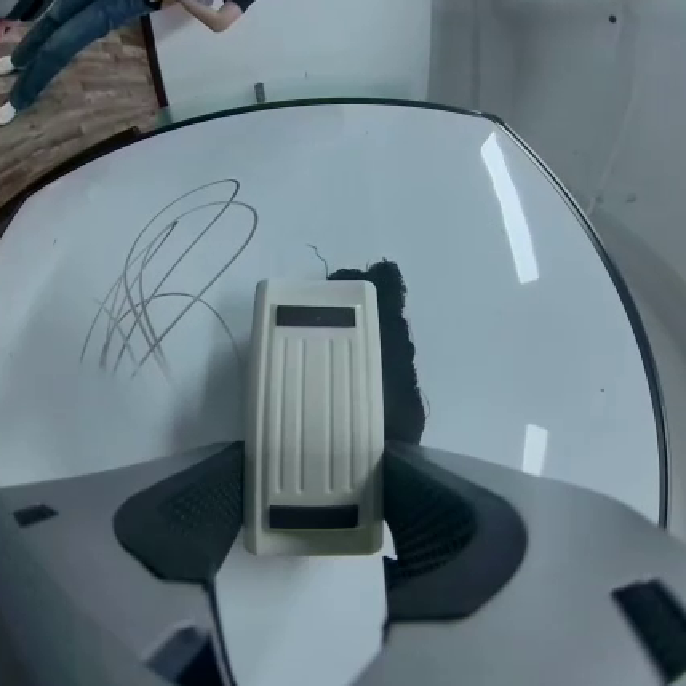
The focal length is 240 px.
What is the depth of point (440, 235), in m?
0.155
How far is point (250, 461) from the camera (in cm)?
8.2
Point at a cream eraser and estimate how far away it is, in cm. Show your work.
Location: (312, 398)
Edges: (247, 417), (383, 419)
Apparent size = √((383 - 247)² + (419 - 417)²) = 136 px
Actual size ≈ 5.2 cm
Distance = focal length × actual size / apparent size = 240 × 5.2 / 136 = 9.2 cm
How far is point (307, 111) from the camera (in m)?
0.250
